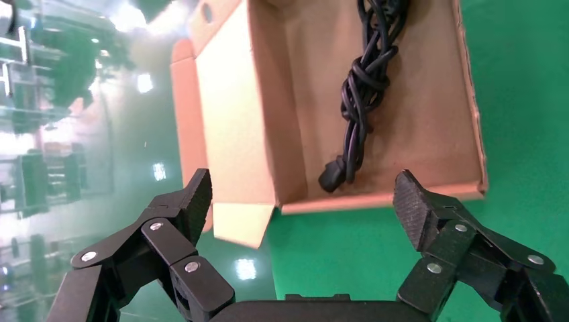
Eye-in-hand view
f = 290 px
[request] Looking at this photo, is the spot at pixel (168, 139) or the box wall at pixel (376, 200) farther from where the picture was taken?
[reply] My answer is the spot at pixel (168, 139).
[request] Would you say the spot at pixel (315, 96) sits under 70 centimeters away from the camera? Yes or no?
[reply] yes
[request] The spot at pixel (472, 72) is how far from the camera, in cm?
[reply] Looks like 23.9 centimeters.
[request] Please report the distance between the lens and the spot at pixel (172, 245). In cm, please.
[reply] 9.7 centimeters or so.
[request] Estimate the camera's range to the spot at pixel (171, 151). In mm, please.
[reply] The depth is 523 millimeters.
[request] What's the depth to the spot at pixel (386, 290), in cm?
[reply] About 29.0 centimeters.
